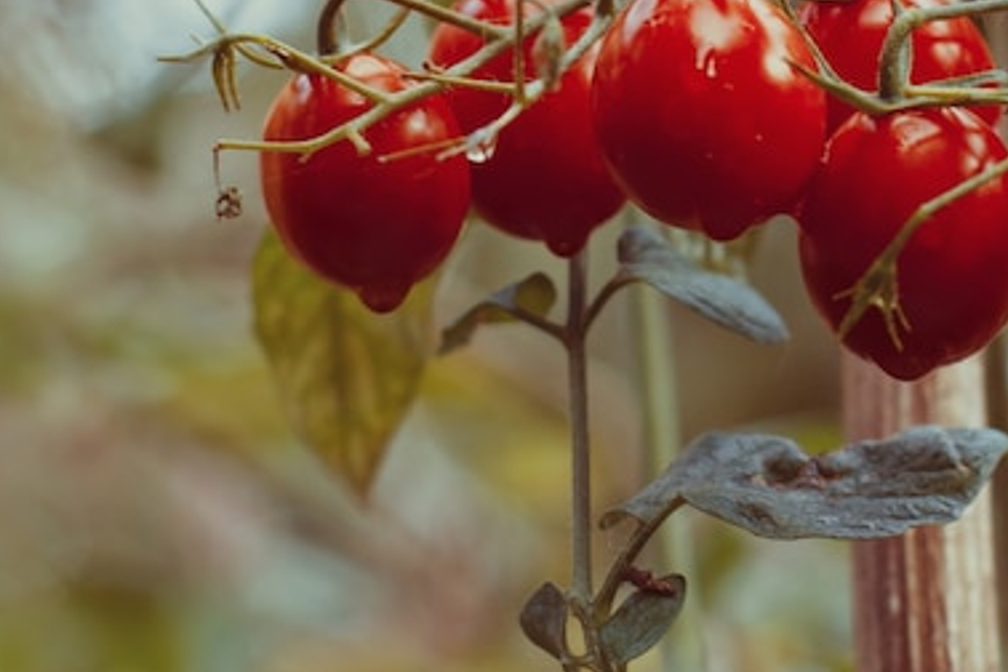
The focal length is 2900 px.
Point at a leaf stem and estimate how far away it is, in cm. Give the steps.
Position in the image: (580, 428)
Opposite edges: (577, 254), (582, 609)
Apparent size = sqrt((582 - 577)^2 + (609 - 254)^2) = 355 px
Real size ≈ 4.6 cm
Distance = focal length * real size / apparent size = 2900 * 4.6 / 355 = 37.6 cm
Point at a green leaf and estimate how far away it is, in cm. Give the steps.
Position in the image: (828, 481)
Opposite edges: (604, 518), (993, 470)
Apparent size = sqrt((993 - 604)^2 + (518 - 470)^2) = 392 px
Real size ≈ 4.8 cm
Distance = focal length * real size / apparent size = 2900 * 4.8 / 392 = 35.5 cm
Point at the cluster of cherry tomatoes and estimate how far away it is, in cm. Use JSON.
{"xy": [846, 169], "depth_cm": 34.4}
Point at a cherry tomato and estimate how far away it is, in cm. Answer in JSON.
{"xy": [545, 132], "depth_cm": 37.0}
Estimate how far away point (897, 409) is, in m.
0.42
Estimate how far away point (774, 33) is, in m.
0.35
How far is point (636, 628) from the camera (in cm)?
34.9
